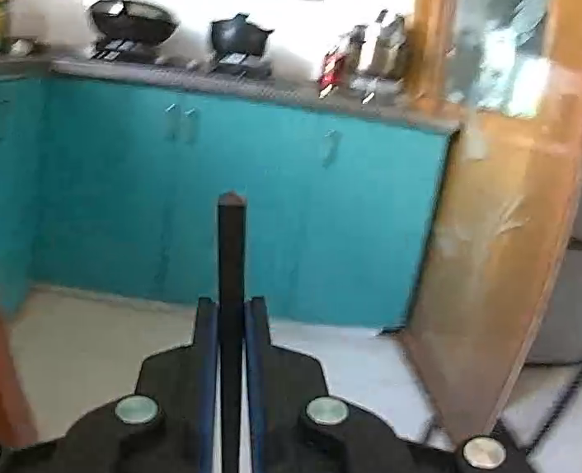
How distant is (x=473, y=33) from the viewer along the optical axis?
1491 mm

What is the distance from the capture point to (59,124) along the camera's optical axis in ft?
4.66

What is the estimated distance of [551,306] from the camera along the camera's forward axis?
5.343 feet

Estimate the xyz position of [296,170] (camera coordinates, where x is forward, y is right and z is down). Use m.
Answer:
(1.558, 0.017, -0.205)

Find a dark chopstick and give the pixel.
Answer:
[229, 266]

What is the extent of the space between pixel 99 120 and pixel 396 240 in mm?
1033

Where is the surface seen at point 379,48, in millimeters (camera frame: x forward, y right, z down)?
(1794, 347, -698)

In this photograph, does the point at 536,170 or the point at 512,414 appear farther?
the point at 512,414

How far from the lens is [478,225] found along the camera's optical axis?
1.37 m

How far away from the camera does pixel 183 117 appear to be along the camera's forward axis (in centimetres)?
146.5

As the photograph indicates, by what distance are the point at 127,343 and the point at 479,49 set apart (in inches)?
55.89

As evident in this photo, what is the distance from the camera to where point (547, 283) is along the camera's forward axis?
1.02 m

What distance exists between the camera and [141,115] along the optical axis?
1.45m

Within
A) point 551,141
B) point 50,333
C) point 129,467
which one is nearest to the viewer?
point 129,467

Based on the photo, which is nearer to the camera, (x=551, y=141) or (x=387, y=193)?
(x=551, y=141)

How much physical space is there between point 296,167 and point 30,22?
1.27 meters

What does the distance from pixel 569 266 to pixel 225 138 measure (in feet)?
4.10

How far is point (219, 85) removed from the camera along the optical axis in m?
1.44
